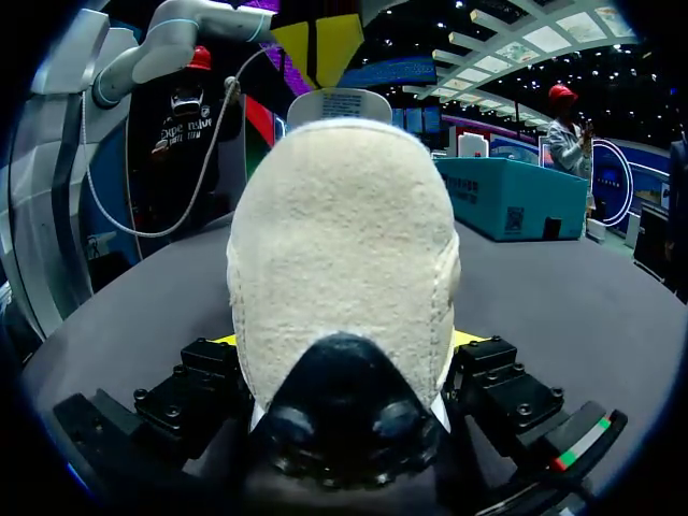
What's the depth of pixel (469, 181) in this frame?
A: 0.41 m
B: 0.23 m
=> A: 0.41 m
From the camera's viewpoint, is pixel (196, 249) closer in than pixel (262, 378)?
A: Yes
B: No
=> B: No
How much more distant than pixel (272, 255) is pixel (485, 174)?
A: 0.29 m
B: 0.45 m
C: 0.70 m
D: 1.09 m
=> A: 0.29 m
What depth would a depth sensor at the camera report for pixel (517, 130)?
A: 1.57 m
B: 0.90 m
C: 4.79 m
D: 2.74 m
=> C: 4.79 m
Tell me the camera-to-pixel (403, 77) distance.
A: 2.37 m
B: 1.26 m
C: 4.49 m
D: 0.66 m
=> C: 4.49 m
